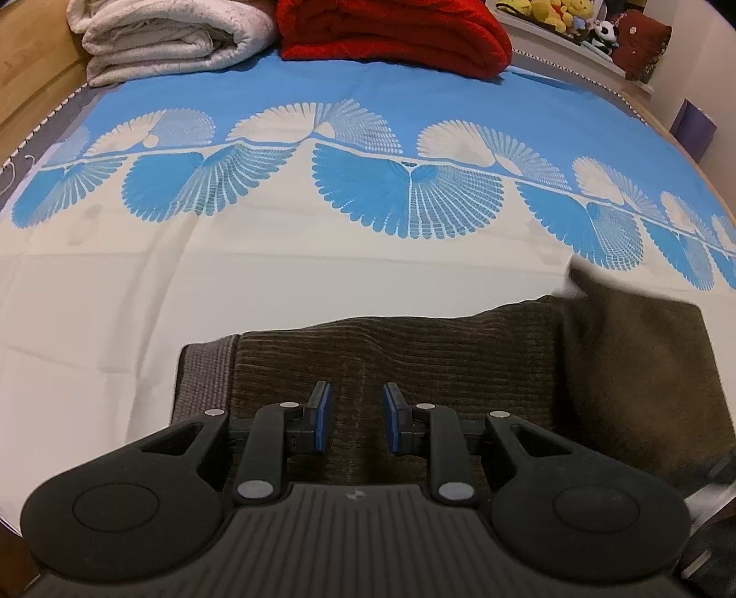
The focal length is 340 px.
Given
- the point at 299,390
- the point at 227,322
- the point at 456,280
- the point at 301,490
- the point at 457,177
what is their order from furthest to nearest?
the point at 457,177 → the point at 456,280 → the point at 227,322 → the point at 299,390 → the point at 301,490

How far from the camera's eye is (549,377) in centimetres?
24.1

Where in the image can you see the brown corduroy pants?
(414, 363)

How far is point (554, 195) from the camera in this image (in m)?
0.455

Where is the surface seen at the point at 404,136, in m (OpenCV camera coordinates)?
(0.068, -0.261, 0.481)

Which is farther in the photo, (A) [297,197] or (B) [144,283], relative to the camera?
(A) [297,197]

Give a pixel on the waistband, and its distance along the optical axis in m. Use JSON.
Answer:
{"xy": [204, 382], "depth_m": 0.203}

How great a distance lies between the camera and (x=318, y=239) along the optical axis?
0.351m

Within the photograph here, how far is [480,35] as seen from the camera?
0.564 metres

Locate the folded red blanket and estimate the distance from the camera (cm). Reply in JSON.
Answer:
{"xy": [395, 36], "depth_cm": 60.0}

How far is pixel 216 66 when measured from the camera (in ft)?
1.927

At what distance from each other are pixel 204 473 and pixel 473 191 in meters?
0.453

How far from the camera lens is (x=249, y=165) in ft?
1.333

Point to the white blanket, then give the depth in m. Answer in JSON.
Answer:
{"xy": [169, 41], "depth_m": 0.535}

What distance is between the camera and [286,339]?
0.768 ft

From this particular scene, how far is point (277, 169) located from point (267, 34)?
1.598ft

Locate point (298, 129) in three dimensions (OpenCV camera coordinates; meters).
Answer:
(-0.093, -0.265, 0.461)

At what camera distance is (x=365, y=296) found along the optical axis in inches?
12.60

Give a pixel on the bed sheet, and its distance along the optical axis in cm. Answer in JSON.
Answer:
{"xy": [115, 299], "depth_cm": 28.6}

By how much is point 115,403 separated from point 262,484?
0.265 metres

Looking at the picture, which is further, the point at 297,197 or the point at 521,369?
the point at 297,197

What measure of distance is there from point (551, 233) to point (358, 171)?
0.898 ft
